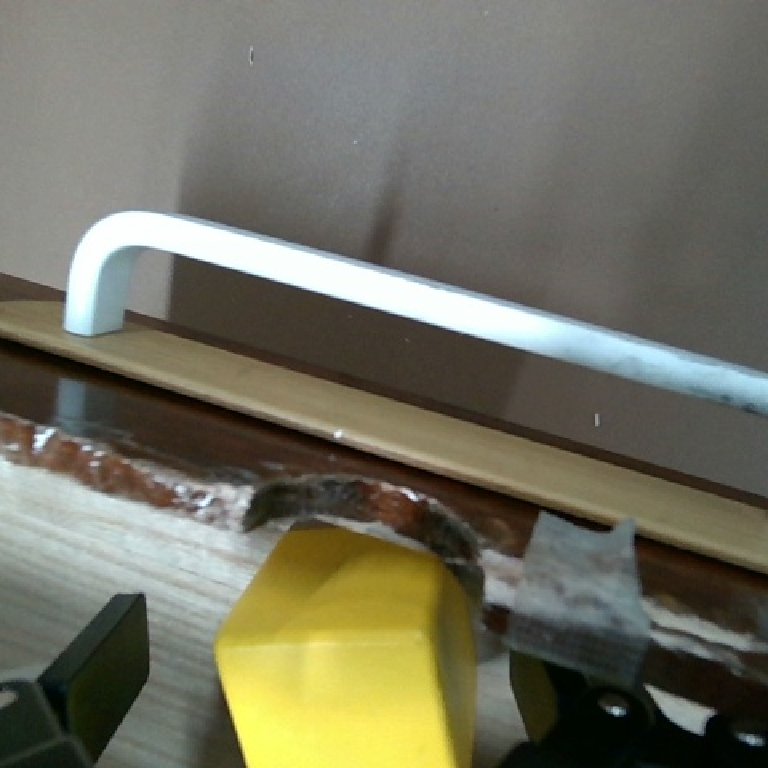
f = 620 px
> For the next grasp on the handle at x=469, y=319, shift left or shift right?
Right.
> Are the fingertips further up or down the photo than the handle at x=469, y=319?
Down.
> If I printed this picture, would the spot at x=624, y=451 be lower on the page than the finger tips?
Nope.
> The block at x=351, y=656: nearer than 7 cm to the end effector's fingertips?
Yep.
